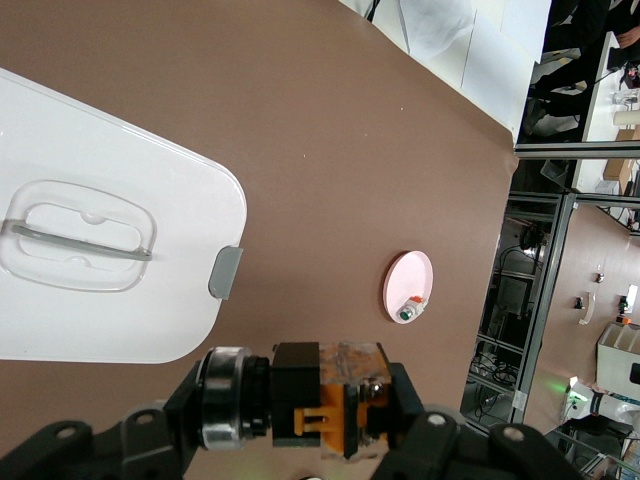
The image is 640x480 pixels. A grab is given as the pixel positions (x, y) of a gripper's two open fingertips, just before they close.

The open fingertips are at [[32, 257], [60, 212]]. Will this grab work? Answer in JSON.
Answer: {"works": true}

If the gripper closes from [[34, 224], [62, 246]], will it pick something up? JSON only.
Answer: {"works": false, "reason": "finger_hits_object"}

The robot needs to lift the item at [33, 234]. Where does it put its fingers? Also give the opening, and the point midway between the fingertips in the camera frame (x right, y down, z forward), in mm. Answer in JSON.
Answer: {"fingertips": [[41, 250], [55, 221]], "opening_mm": 28, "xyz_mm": [-241, -7, 338]}

